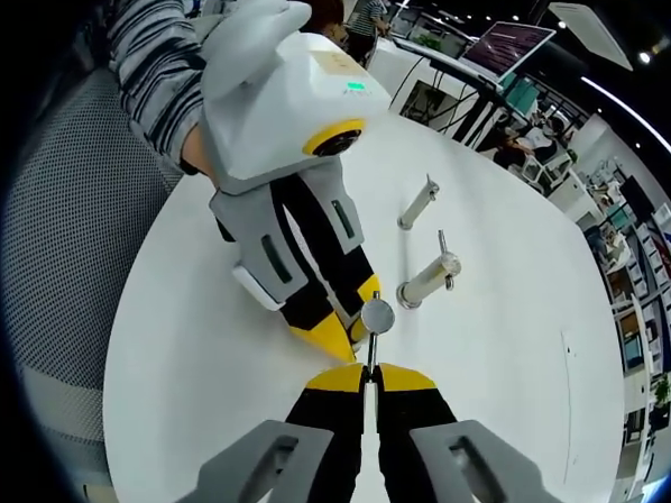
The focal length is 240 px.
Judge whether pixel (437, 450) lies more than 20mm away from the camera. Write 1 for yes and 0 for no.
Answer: 1
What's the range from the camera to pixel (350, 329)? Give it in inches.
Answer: 5.5
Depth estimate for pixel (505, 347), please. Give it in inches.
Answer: 8.0
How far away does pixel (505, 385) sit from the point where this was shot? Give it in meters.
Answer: 0.176
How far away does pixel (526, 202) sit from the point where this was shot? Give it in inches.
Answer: 17.1
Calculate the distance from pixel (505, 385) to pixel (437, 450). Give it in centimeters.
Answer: 22.7
